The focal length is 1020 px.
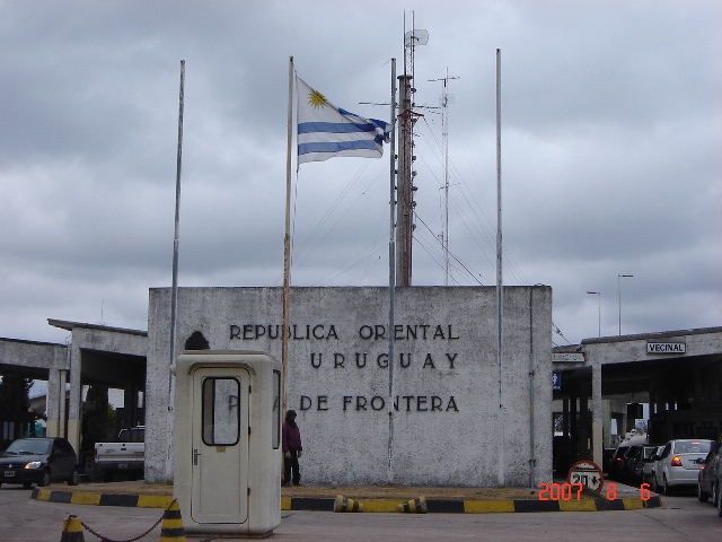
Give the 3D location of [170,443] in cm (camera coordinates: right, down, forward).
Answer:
(-452, 409, 2430)

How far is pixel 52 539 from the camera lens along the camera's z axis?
44.7ft

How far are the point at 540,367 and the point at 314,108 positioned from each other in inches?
319

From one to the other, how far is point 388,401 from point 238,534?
11201 millimetres

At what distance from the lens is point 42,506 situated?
64.5 ft

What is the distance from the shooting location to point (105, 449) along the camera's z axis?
31.5 meters

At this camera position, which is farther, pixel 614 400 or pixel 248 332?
pixel 614 400

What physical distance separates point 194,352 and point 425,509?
22.5ft

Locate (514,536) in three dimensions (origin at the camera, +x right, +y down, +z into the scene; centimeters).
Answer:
(218, 377, 1449)

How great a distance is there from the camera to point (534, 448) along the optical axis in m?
23.9

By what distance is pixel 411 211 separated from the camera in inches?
1328

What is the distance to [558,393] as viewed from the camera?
1996 inches

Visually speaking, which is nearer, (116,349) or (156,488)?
(156,488)

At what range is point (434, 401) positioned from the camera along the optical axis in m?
24.4

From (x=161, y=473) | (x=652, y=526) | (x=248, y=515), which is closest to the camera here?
(x=248, y=515)

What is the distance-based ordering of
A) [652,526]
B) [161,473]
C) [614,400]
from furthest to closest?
[614,400], [161,473], [652,526]

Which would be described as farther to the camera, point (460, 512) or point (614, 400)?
point (614, 400)

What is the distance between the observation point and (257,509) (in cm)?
1335

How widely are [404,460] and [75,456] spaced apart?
1131 centimetres

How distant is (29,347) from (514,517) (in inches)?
936

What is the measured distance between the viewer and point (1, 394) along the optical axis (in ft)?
179

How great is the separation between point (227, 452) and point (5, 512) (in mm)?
7066

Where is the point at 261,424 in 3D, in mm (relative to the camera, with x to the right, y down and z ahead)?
(-1313, 2010, 13445)
